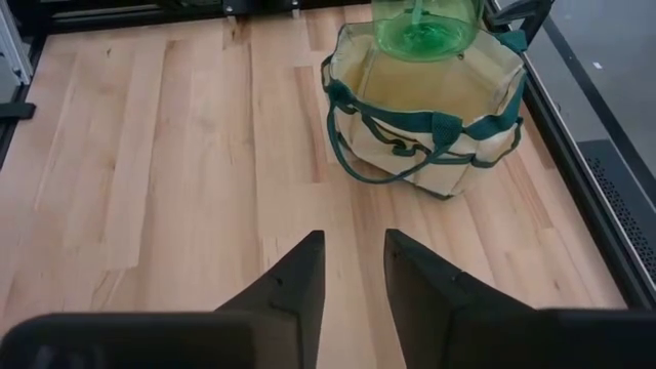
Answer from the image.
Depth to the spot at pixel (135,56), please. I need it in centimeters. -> 52.3
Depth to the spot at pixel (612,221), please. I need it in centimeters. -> 37.5
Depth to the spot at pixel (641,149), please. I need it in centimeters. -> 143.6
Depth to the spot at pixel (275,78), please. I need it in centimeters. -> 50.0
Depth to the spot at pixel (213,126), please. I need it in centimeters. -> 46.1
